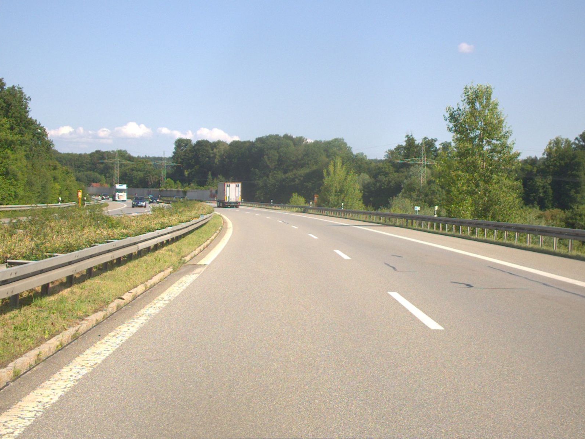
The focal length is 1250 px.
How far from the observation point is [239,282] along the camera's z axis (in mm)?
22211

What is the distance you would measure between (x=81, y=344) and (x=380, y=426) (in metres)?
5.39

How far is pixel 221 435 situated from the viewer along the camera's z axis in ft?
26.0

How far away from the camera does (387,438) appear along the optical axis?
7871 millimetres

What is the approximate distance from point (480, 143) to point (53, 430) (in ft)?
206

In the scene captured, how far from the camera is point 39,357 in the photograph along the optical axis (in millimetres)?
11233

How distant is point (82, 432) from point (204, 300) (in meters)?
10.3

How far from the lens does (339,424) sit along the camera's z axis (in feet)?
27.7

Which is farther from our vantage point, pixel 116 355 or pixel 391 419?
pixel 116 355

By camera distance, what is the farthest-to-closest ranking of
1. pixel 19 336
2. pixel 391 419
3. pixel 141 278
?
pixel 141 278 > pixel 19 336 > pixel 391 419

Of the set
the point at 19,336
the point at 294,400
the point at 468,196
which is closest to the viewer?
the point at 294,400

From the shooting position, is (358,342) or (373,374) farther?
(358,342)

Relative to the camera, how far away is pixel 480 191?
69.4 meters

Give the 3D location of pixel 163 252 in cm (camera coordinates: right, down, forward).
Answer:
(-302, 76, 2931)

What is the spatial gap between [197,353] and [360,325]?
11.0 ft

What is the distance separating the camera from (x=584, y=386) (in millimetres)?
10168

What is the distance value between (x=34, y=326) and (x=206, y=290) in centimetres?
771

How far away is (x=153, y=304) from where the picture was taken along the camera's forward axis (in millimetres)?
17596

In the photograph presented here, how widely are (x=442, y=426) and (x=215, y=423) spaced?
1521mm

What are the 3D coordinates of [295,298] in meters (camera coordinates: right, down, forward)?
(0.05, 1.17, 18.72)

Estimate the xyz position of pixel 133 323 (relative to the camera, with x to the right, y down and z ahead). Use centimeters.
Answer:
(-189, 123, 1490)

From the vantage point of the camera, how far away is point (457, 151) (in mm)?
70465

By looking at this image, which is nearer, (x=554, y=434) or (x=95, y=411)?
(x=554, y=434)
